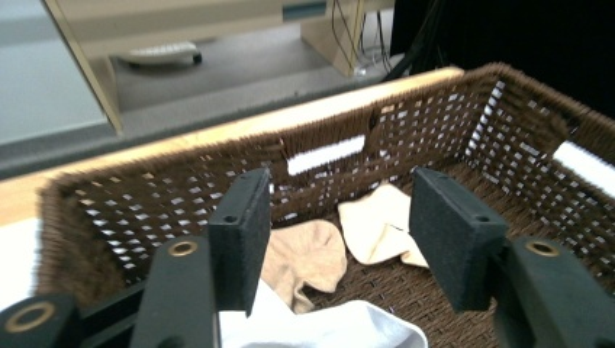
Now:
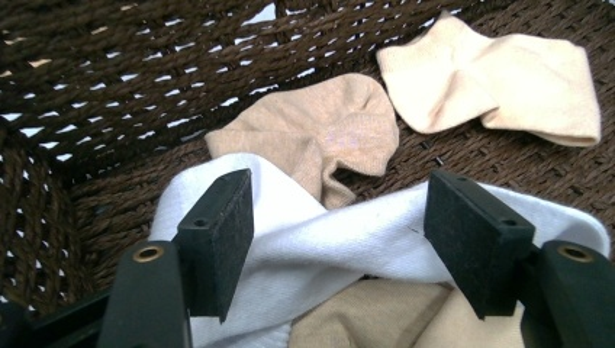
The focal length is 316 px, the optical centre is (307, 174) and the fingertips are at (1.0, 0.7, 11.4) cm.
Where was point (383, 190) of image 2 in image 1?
[334, 302]
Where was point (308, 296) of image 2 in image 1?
out of view
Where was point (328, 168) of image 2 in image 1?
[297, 286]
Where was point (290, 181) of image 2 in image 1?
[274, 294]
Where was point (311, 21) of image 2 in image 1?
[294, 192]
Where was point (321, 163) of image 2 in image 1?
[293, 282]
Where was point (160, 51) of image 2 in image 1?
[201, 197]
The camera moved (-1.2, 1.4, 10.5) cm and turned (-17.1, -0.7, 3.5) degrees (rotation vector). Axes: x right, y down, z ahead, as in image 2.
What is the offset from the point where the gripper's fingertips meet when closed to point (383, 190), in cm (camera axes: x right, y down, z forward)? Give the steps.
In image 1: (334, 302)
Lens distortion: small
With the camera's turn undone = (334, 302) rotated by (17.1, 0.7, -3.5) degrees = (340, 200)
Shift in x = 340 − 383 = -43 px
Pixels from centre = 340 − 307 = 33 px
Depth = (focal length × move right − pixels from centre × move ahead) ÷ shift = (316 × (-1.2) − 33 × 10.5) ÷ (-43) = (-379.2 − 346.5) ÷ (-43) = -725.7 ÷ (-43) = 16.9 cm
Right of the camera = (x − centre x) × depth ÷ focal length = (383 − 307) × 16.9 ÷ 316 = 4.1 cm
Down from the camera = (y − centre y) × depth ÷ focal length = (190 − 174) × 16.9 ÷ 316 = 0.9 cm
Offset = (right, down, depth) − fingertips = (4.1, 0.9, 16.9) − (1.0, 0.7, 11.4) = (3.1, 0.2, 5.5) cm
Is that point where the fingertips would close? no
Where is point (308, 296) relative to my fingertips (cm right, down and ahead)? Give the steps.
In image 1: out of view, so can't triangulate
Depth ≈ 12.4 cm
Right of the camera = (x − centre x) × depth ÷ focal length = (308 − 307) × 12.4 ÷ 316 = 0.0 cm
Down from the camera = (y − centre y) × depth ÷ focal length = (296 − 174) × 12.4 ÷ 316 = 4.8 cm
Offset = (right, down, depth) − fingertips = (0.0, 4.8, 12.4) − (1.0, 0.7, 11.4) = (-1.0, 4.1, 1.0) cm
Is that point where the fingertips would close? no
